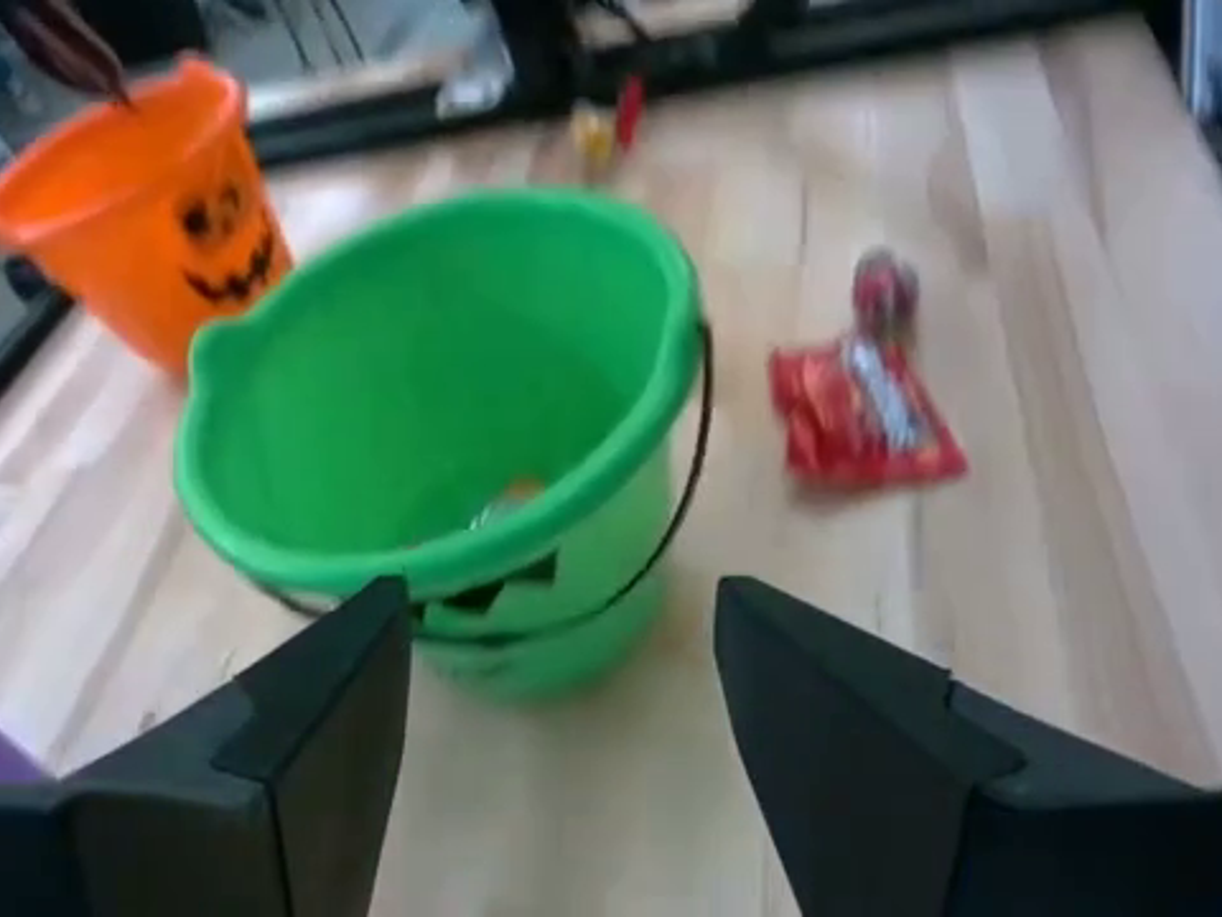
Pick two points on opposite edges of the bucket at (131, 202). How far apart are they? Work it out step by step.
Real span ≈ 13.2 cm
Edges: (73, 291), (244, 124)
Span in the image = √((244 − 73)² + (291 − 124)²) = 239 px
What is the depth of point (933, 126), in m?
0.460
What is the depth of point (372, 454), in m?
0.334
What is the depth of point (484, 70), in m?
0.641
